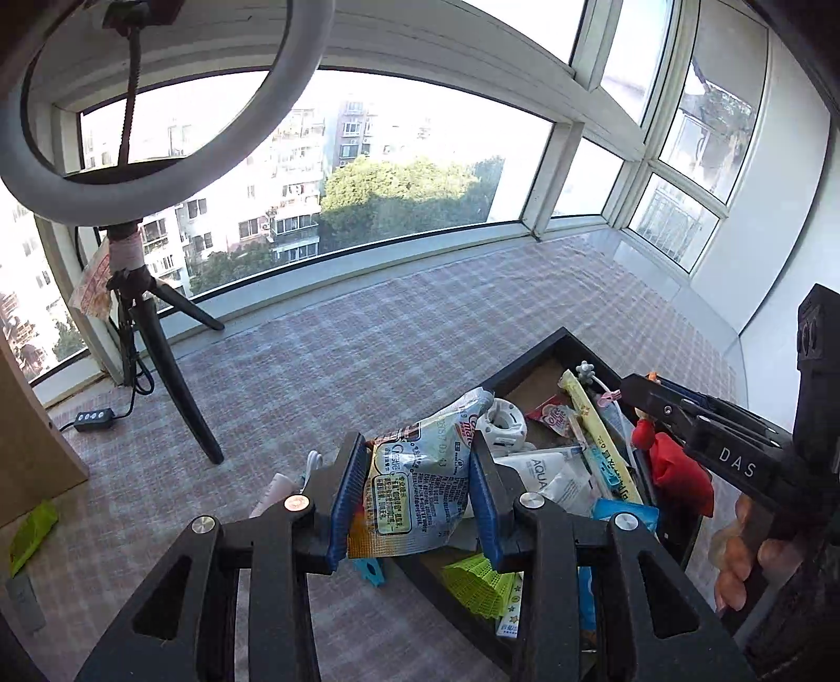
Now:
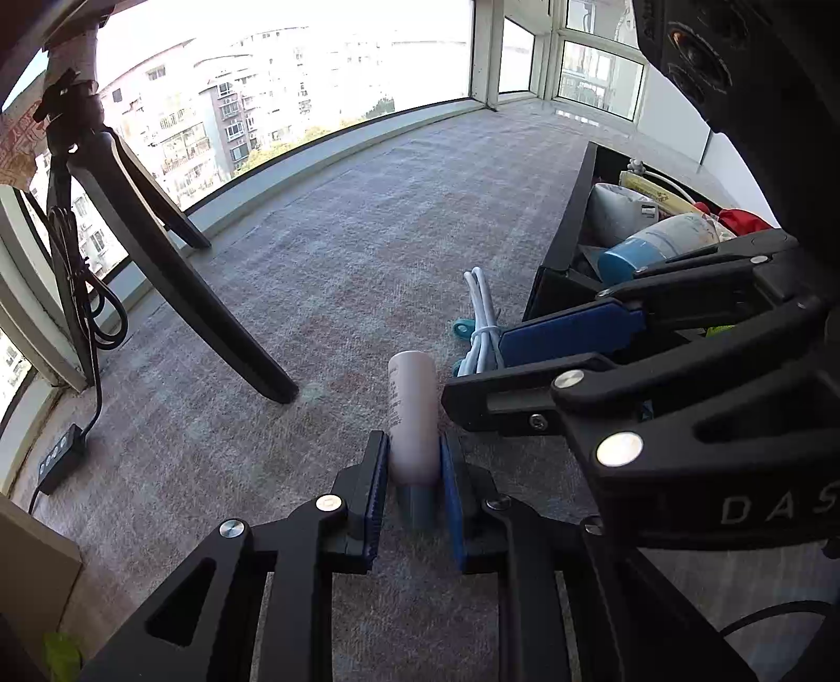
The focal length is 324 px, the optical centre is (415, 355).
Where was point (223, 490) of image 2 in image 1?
[173, 486]
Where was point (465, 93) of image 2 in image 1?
[516, 216]
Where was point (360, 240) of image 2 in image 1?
[302, 379]
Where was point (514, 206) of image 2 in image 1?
[430, 385]
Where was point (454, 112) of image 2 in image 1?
[492, 238]
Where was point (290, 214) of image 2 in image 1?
[279, 329]
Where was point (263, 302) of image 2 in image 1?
[231, 398]
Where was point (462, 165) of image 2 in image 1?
[430, 322]
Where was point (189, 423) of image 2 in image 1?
[171, 446]
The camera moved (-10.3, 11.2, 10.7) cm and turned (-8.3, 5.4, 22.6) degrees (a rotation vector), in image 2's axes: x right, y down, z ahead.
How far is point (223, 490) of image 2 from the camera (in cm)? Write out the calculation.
In image 1: (173, 486)
Lens distortion: too large to triangulate
Estimated depth ≈ 11.4 cm
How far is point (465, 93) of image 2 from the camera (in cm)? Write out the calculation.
In image 1: (516, 216)
Lens distortion: too large to triangulate
Estimated depth ≈ 57.4 cm
